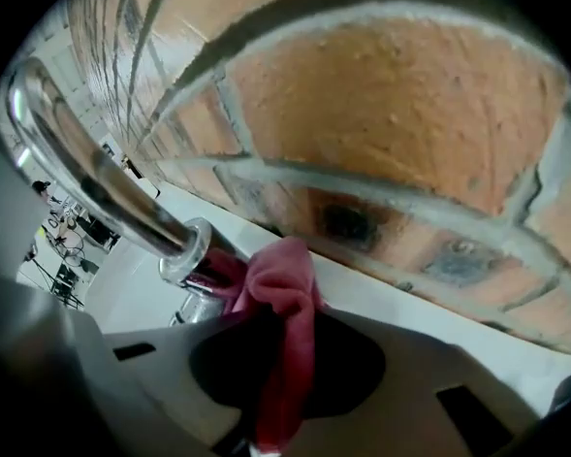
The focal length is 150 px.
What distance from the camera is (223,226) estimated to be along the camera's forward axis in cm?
19.4

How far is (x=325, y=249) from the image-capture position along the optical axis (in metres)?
0.114

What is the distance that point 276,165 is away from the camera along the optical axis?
75 millimetres

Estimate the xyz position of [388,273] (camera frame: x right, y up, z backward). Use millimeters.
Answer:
(71, -31, -85)

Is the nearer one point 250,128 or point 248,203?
point 250,128

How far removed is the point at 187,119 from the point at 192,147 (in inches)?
1.33

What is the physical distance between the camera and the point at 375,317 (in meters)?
0.093

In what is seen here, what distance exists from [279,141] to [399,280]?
11.5cm

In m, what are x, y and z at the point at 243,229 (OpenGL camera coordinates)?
(-0.050, -0.001, -0.172)

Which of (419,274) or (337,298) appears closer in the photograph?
(419,274)

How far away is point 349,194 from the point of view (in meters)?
0.061

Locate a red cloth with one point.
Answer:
[298, 344]

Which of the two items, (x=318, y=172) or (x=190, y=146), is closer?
(x=318, y=172)

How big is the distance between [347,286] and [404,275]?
0.045 meters

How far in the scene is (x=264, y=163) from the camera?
0.079 meters

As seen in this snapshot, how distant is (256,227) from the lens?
162 millimetres

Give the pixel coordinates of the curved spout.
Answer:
(89, 183)

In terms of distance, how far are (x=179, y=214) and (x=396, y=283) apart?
14.98 inches

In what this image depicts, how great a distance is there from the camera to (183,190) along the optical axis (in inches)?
11.39
